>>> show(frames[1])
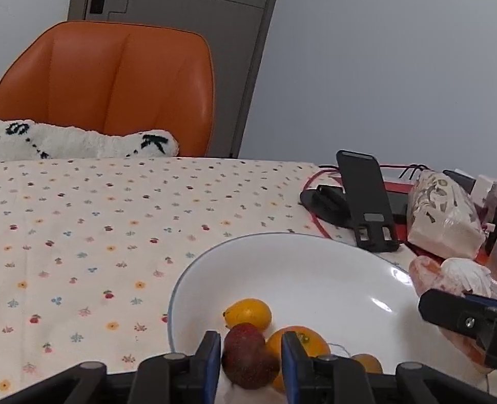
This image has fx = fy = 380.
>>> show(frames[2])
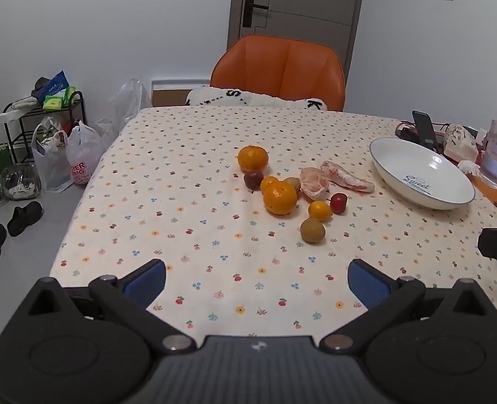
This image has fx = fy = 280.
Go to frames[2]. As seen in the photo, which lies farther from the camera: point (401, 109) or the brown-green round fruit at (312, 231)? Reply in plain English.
Measured from the camera, the farther of point (401, 109) and the brown-green round fruit at (312, 231) is point (401, 109).
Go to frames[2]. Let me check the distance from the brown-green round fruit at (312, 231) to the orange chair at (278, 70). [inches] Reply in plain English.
Between the brown-green round fruit at (312, 231) and the orange chair at (278, 70), the distance is 32.3 inches.
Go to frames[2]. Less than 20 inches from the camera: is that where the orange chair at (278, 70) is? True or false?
false
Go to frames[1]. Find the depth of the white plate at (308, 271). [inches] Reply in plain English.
The white plate at (308, 271) is at a depth of 11.3 inches.
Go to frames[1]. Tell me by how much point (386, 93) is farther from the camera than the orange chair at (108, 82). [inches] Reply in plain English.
Behind the orange chair at (108, 82), at a greater camera distance, sits point (386, 93), by 13.7 inches.
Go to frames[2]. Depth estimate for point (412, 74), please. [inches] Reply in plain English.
The distance from the camera to point (412, 74) is 45.7 inches.
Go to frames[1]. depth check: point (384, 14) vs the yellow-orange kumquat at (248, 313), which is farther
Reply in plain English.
Between point (384, 14) and the yellow-orange kumquat at (248, 313), the more distant from the lens is point (384, 14).
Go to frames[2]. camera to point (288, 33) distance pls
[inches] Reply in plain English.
The depth of point (288, 33) is 62.2 inches.
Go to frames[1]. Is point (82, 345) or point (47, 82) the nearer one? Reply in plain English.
From the camera's viewpoint, the closer of point (82, 345) and point (47, 82) is point (82, 345).
